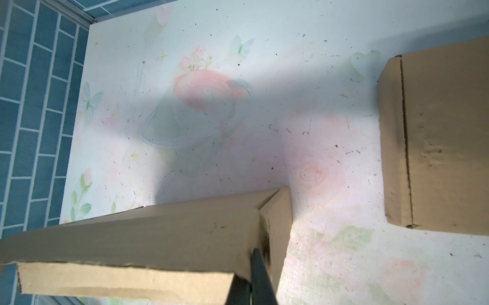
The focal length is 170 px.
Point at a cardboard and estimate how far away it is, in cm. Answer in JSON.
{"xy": [433, 83], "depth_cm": 16.3}
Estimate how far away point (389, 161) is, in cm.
19.5
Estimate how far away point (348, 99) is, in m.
0.24
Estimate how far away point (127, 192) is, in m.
0.40
